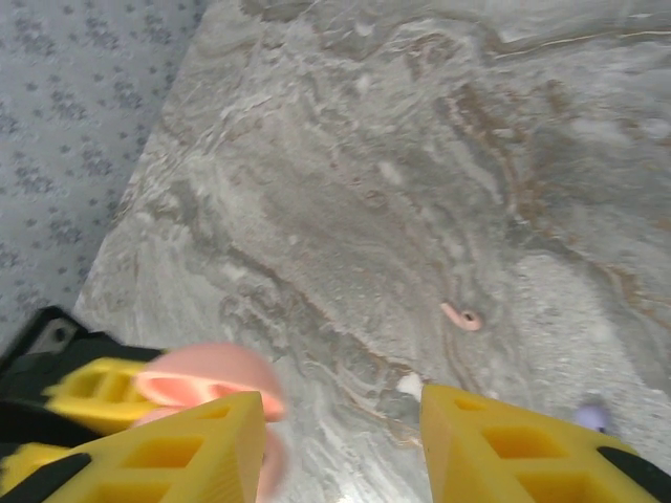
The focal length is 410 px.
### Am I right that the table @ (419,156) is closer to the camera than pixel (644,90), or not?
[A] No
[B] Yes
A

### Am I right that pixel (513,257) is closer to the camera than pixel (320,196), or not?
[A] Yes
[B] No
A

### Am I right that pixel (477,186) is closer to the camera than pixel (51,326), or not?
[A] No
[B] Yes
A

